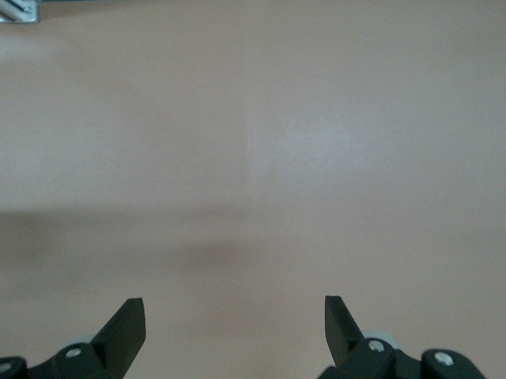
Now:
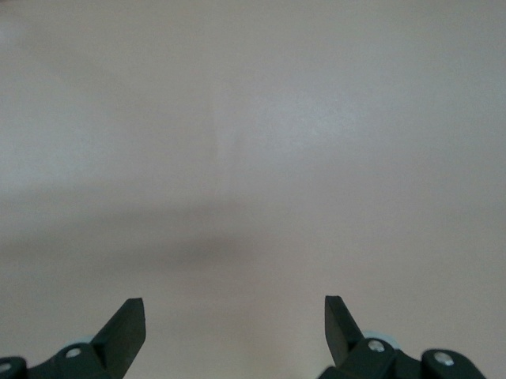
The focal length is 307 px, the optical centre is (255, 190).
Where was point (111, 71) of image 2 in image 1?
[146, 93]
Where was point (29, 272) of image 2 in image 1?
[40, 292]
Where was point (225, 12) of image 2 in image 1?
[267, 42]
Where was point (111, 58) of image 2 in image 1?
[147, 80]
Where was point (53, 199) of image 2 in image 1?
[73, 218]
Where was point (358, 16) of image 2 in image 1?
[402, 56]
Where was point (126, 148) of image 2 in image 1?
[154, 172]
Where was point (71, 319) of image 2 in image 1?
hidden
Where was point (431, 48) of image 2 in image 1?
[475, 93]
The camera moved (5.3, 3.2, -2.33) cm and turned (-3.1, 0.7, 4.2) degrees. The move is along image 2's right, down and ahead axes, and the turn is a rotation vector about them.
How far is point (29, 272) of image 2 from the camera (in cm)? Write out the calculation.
Same point in image 1: (40, 292)
Lens distortion: small
Corrected for the turn = (40, 292) rotated by (3.1, -0.7, -4.2) degrees = (46, 290)
Disparity in y = 290 − 272 = 18 px
Pixels from centre = 290 − 190 = 100 px
Depth = (focal length × move down − pixels from centre × move ahead) / disparity = (307 × 3.2 − 100 × (-2.33)) / 18 = (982.4 − (-233)) / 18 = 1215.4 / 18 = 67.5 cm
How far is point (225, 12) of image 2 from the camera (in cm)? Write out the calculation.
Same point in image 1: (267, 42)
Lens distortion: small
Corrected for the turn = (267, 42) rotated by (3.1, -0.7, -4.2) degrees = (252, 21)
Disparity in x = 252 − 225 = 27 px
Pixels from centre = 252 − 255 = -3 px
Depth = (focal length × move right − pixels from centre × move ahead) / disparity = (307 × 5.3 − (-3) × (-2.33)) / 27 = (1627.1 − 6.99) / 27 = 1620.11 / 27 = 60.0 cm
